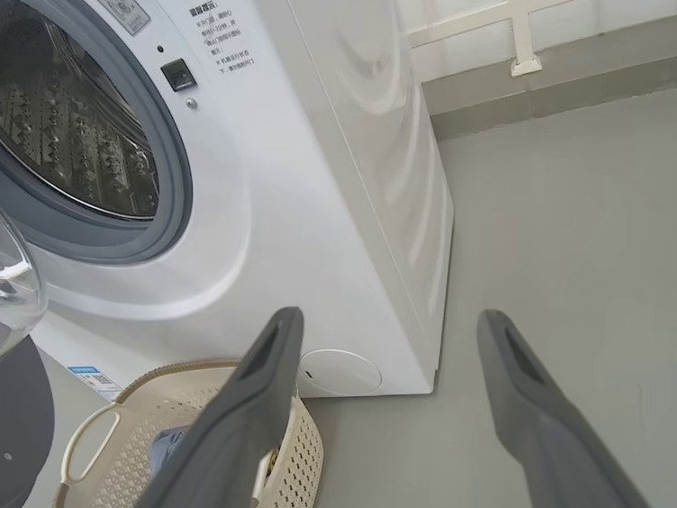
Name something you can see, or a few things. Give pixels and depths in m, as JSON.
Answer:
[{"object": "basket", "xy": [302, 457], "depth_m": 0.491}, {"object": "white railing", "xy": [521, 7], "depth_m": 0.953}]

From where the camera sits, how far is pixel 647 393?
0.456 metres

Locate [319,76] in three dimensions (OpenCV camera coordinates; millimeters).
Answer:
(-15, -141, 357)

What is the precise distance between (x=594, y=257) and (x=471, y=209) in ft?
0.849

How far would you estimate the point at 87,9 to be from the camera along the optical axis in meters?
0.342

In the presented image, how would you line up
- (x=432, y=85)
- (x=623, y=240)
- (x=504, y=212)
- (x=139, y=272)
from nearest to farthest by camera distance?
(x=139, y=272) < (x=623, y=240) < (x=504, y=212) < (x=432, y=85)

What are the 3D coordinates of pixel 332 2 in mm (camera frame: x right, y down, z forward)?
(-5, -226, 399)

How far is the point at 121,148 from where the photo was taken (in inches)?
24.41

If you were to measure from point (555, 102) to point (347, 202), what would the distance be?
81.6cm

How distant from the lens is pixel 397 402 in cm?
58.3

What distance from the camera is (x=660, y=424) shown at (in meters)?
0.427

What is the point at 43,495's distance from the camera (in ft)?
2.358

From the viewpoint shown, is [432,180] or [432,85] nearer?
[432,180]

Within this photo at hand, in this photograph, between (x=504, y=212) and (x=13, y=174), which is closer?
(x=13, y=174)

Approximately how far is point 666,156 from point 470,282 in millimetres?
432

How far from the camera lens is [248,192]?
39.7 centimetres

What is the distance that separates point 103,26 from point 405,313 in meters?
0.371

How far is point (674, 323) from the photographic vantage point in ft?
1.639
